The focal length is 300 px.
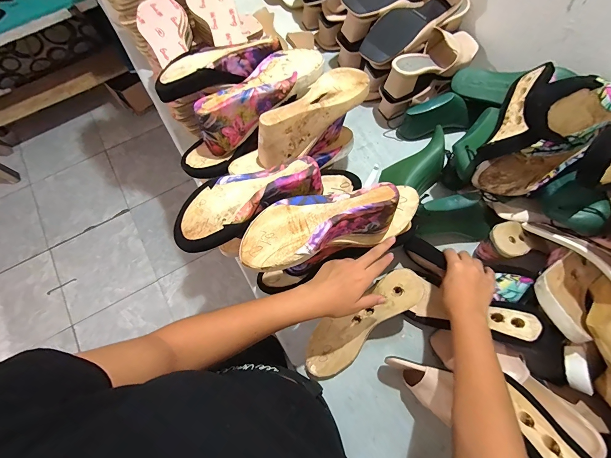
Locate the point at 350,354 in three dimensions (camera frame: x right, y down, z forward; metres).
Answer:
(0.077, 0.217, 0.513)

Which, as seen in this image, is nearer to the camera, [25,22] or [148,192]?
[25,22]

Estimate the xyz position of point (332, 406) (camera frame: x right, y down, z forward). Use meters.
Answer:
(0.046, 0.301, 0.504)

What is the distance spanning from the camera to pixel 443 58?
0.683m

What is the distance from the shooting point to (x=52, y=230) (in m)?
1.511

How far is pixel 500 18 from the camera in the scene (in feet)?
1.997

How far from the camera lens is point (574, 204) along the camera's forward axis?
1.547 ft

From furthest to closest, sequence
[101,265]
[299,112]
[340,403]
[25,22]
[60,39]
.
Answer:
1. [60,39]
2. [101,265]
3. [25,22]
4. [340,403]
5. [299,112]

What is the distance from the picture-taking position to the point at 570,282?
48.0 centimetres

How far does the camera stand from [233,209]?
0.390m

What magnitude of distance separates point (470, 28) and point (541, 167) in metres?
0.408

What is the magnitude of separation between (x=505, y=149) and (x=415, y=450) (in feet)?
1.613

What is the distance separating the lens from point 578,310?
45.1 cm

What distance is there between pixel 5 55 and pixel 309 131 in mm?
1976

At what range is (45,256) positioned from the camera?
57.19 inches

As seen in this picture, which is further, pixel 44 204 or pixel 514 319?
pixel 44 204

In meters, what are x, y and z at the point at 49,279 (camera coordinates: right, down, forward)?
(-1.200, 0.235, 1.397)

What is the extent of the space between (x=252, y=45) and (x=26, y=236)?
1779mm

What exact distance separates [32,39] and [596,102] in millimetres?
2226

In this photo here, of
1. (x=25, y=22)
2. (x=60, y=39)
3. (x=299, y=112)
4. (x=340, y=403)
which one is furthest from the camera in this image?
(x=60, y=39)

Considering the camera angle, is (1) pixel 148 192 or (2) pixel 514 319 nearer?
(2) pixel 514 319

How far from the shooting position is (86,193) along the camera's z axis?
1615 millimetres

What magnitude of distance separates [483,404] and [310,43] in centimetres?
85.5
